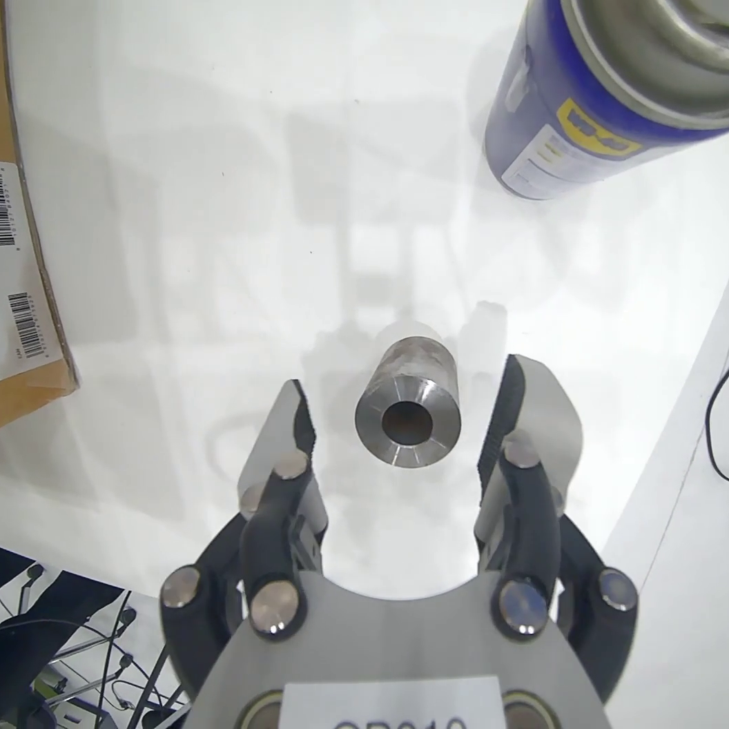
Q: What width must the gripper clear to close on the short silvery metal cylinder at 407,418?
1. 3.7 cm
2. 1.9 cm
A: 1
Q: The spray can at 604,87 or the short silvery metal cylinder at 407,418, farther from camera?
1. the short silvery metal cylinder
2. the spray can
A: 1
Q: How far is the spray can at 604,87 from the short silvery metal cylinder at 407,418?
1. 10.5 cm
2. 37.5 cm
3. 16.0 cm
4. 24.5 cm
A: 1
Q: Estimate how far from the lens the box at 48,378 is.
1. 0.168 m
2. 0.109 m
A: 1
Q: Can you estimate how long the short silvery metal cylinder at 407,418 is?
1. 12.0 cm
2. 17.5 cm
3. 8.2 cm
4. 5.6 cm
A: 4
